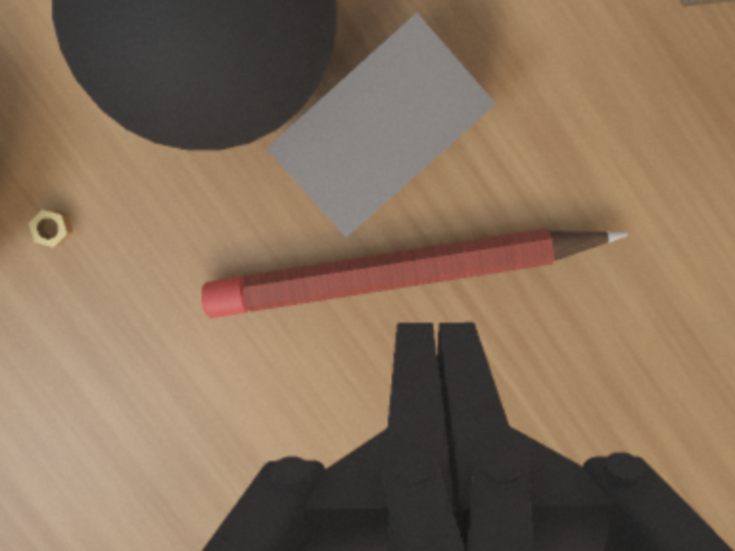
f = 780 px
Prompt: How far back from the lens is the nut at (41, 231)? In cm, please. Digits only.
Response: 23

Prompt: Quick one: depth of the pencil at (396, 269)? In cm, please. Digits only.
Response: 22

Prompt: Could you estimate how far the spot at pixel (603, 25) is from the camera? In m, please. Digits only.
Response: 0.22

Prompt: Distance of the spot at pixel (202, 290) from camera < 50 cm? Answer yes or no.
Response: Yes

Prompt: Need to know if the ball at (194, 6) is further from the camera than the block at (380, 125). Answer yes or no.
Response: No

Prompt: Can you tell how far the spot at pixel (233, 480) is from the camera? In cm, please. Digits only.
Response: 24

